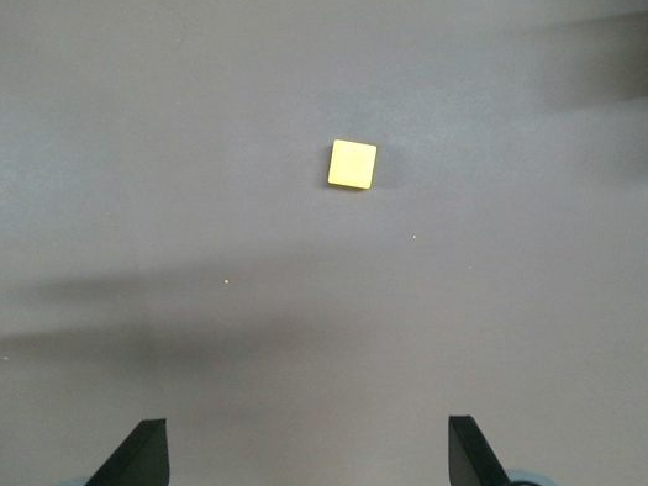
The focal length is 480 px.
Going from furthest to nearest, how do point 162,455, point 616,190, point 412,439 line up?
point 412,439, point 616,190, point 162,455

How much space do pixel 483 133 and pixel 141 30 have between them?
43.1cm

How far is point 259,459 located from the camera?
647 mm

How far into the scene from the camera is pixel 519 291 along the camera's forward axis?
1.977 ft

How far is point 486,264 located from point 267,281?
0.921 ft

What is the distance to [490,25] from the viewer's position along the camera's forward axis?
1.848 ft

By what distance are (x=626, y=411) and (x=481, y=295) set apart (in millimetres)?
258

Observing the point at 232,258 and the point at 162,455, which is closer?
the point at 162,455

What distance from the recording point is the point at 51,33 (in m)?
0.586

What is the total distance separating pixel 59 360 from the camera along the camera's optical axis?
2.099 ft

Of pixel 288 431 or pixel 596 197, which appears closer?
pixel 596 197

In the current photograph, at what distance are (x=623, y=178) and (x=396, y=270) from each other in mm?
304

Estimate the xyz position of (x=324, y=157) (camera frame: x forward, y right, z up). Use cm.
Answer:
(59.2, 0.0, 10.5)

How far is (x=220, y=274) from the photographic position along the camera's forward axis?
0.616m

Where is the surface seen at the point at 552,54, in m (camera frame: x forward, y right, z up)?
(0.564, 0.274, 0.226)

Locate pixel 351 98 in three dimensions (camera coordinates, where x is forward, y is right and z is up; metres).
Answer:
(0.581, 0.033, 0.176)

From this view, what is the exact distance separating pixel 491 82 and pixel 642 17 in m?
0.190

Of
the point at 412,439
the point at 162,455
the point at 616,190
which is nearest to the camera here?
the point at 162,455

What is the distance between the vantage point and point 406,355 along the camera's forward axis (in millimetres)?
620

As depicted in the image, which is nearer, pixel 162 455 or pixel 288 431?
pixel 162 455

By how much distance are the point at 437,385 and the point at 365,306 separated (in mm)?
144

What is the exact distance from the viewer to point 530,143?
0.579 metres

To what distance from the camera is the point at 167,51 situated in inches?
22.96
